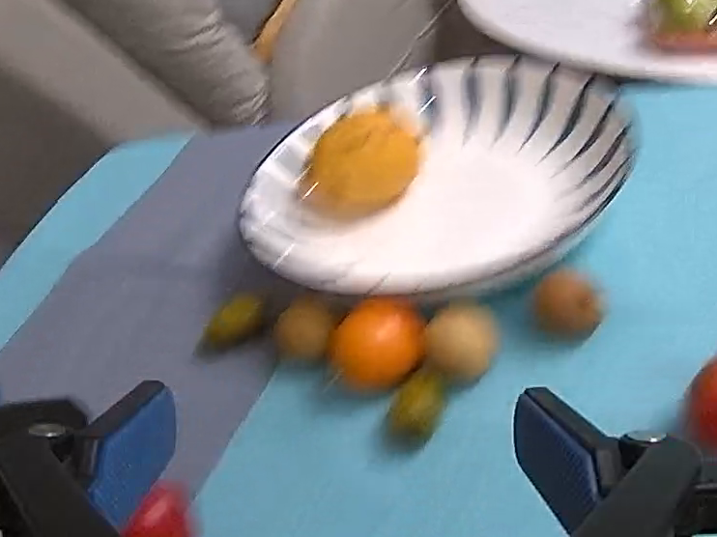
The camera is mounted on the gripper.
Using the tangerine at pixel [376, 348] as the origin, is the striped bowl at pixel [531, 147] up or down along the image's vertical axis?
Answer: up
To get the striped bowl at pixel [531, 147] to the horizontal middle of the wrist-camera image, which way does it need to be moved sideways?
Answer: left
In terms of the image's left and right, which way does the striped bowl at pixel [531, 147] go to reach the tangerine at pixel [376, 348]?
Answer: left
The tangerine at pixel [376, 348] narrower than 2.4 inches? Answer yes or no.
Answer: Yes.
